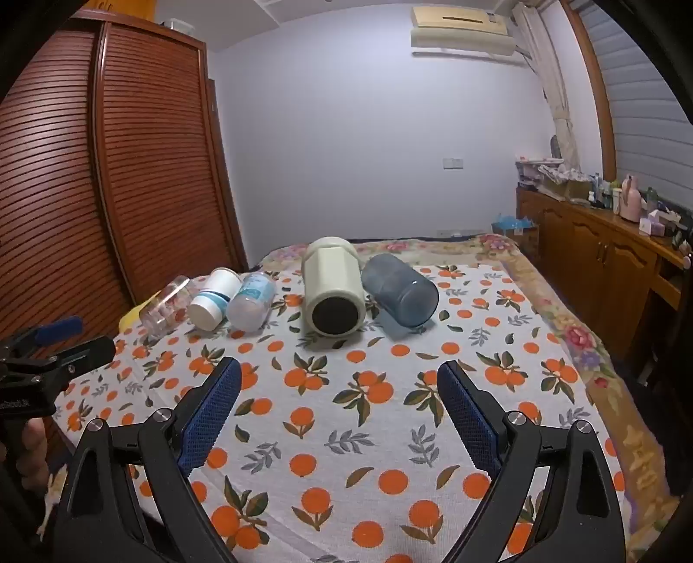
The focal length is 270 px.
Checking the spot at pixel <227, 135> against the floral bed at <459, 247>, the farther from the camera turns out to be the spot at pixel <227, 135>.
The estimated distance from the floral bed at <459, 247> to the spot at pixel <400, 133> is 1.18 m.
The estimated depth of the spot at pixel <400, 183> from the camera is 2.05 m.
